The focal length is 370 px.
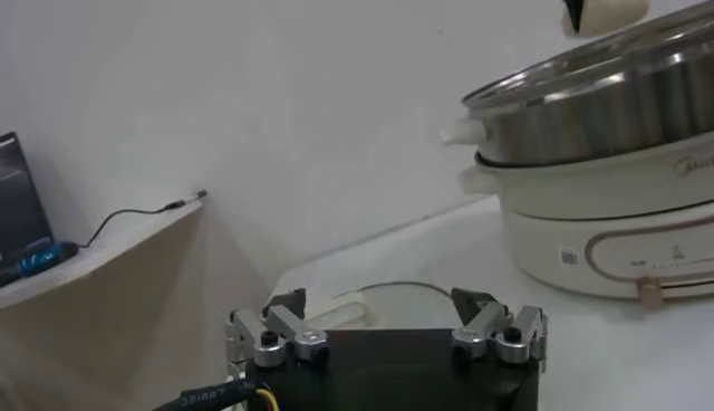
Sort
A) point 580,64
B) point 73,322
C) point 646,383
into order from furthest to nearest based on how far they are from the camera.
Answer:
point 73,322 > point 580,64 > point 646,383

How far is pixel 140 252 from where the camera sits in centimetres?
82.5

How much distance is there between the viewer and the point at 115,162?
76.9 cm

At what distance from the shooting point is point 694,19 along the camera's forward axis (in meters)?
0.405

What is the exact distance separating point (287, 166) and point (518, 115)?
509mm

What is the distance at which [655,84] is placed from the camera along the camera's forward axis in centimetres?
25.9

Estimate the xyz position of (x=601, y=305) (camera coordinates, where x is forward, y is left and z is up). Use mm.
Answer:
(352, -234, -93)

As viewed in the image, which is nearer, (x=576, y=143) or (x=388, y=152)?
(x=576, y=143)

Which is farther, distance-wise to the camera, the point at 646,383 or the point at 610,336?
the point at 610,336

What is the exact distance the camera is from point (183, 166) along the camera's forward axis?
76.1 centimetres

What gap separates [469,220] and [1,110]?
0.974 metres

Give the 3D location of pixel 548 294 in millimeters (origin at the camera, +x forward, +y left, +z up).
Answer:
(397, -204, -93)

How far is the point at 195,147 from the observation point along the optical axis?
0.747 metres

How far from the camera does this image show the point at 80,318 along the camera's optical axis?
886 millimetres

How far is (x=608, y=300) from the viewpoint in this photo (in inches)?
13.86

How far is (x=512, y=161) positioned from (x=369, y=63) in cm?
41.0

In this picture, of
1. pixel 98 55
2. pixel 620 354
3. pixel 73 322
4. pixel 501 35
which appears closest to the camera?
pixel 620 354

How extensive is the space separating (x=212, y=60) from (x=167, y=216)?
1.004 feet

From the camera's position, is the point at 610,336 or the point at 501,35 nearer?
the point at 610,336

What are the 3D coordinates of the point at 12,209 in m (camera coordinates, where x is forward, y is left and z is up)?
(0.769, 0.737, -0.001)

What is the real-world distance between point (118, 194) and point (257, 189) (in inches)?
12.27

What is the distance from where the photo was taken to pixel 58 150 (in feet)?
2.531

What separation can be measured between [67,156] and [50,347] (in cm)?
50.8
